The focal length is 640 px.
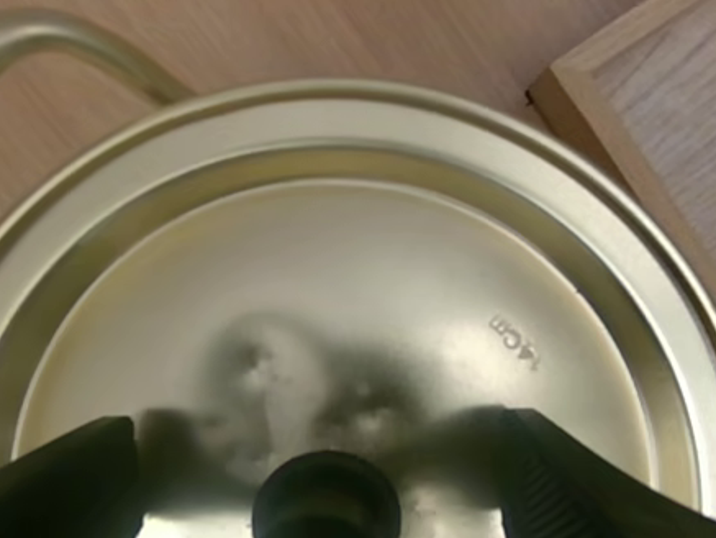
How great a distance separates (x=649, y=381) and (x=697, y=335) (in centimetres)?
1.3

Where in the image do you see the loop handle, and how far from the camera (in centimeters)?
(41, 30), 11.2 centimeters

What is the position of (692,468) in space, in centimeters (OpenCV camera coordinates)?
(6.8, 4.0, 12.3)

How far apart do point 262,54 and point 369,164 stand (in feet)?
0.28

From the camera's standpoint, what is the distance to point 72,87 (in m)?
0.20

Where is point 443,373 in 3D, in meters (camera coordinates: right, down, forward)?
(0.018, 0.022, 0.133)

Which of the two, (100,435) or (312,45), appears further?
(312,45)

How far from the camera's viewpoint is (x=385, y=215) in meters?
0.14

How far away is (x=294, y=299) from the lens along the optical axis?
0.446 ft

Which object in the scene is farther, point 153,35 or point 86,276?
point 153,35

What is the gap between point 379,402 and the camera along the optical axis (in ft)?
0.44

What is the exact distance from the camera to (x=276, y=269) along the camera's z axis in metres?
0.14

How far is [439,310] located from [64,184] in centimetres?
7.9

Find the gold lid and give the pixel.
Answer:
(351, 278)

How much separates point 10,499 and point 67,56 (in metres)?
0.15

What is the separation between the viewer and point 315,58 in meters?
0.20

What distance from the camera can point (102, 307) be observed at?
0.435 ft

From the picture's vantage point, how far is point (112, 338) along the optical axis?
134 mm

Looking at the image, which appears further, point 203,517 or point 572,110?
point 572,110
